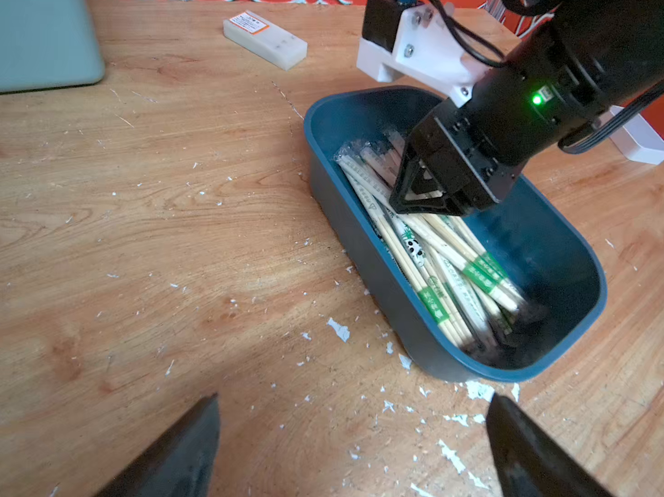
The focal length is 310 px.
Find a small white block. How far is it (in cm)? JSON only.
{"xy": [253, 32], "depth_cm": 38.4}
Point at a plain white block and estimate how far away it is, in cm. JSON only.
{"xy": [635, 138], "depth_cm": 48.8}
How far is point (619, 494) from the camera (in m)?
0.210
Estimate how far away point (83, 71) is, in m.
0.277
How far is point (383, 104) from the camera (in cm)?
30.2
